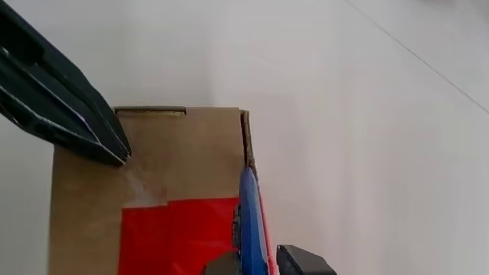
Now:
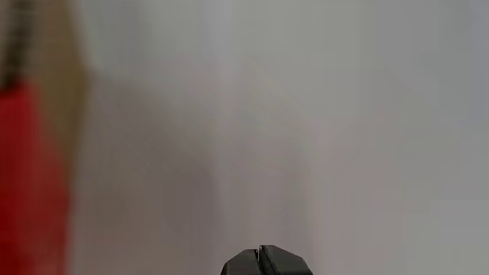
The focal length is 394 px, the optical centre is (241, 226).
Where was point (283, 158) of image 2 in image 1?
[354, 201]
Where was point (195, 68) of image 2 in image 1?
[305, 146]
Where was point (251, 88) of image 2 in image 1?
[336, 159]
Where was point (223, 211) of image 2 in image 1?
[322, 230]
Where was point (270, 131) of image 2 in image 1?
[347, 185]
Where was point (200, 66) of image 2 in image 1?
[307, 145]
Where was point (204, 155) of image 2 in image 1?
[311, 198]
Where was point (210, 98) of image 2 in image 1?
[313, 165]
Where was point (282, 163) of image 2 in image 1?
[354, 204]
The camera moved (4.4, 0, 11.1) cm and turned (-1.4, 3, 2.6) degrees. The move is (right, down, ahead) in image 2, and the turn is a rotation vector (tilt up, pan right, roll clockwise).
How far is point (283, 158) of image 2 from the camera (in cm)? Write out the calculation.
Match in image 1: (354, 201)
Lens distortion: small
Corrected for the turn = (354, 201) rotated by (1.4, -3, -2.6) degrees = (331, 187)
Parallax in x = 331 - 283 = 48 px
Pixels from centre = 331 - 241 = 90 px
Depth = (focal length * move right - pixels from centre * move ahead) / parallax = (394 * 4.4 - 90 * 11.1) / 48 = (1733.6 - 999) / 48 = 734.6 / 48 = 15.3 cm
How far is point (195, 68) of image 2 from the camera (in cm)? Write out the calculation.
Match in image 1: (305, 146)
Lens distortion: small
Corrected for the turn = (305, 146) rotated by (1.4, -3, -2.6) degrees = (280, 134)
Parallax in x = 280 - 195 = 85 px
Pixels from centre = 280 - 241 = 39 px
Depth = (focal length * move right - pixels from centre * move ahead) / parallax = (394 * 4.4 - 39 * 11.1) / 85 = (1733.6 - 432.9) / 85 = 1300.7 / 85 = 15.3 cm
